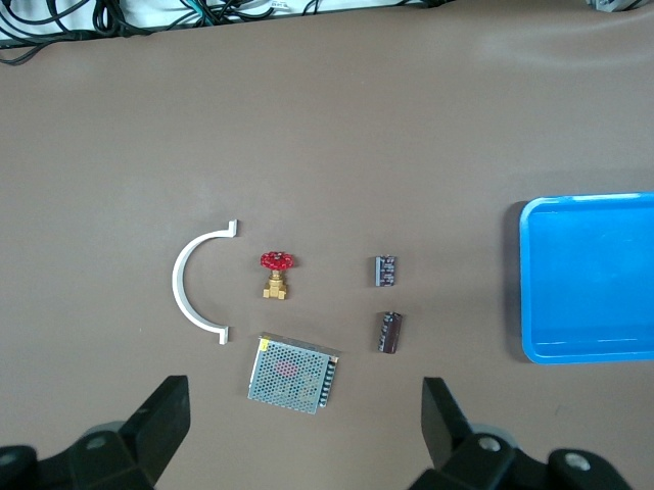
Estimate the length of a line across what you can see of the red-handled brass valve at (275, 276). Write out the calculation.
Real size ≈ 7.2 cm
Opposite edges: (273, 297), (278, 252)
Size in pixels = √((278 − 273)² + (297 − 252)²) = 45 px
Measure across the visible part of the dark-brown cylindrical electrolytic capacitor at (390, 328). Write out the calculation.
Real size ≈ 6.5 cm
Opposite edges: (386, 353), (393, 312)
Size in pixels = √((393 − 386)² + (353 − 312)²) = 42 px
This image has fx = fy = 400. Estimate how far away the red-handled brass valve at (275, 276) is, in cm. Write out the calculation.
Distance = focal length × real size ÷ size in pixels = 400 × 7.2 ÷ 45 = 64.0 cm
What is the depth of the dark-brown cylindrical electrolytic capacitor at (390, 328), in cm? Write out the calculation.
Distance = focal length × real size ÷ size in pixels = 400 × 6.5 ÷ 42 = 61.9 cm
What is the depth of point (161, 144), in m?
0.642
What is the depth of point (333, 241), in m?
0.646
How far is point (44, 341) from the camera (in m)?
0.658
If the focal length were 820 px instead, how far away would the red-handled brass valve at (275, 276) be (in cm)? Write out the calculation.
Distance = focal length × real size ÷ size in pixels = 820 × 7.2 ÷ 45 = 131.2 cm
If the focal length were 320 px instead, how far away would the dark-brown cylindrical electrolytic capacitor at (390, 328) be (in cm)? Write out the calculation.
Distance = focal length × real size ÷ size in pixels = 320 × 6.5 ÷ 42 = 49.5 cm
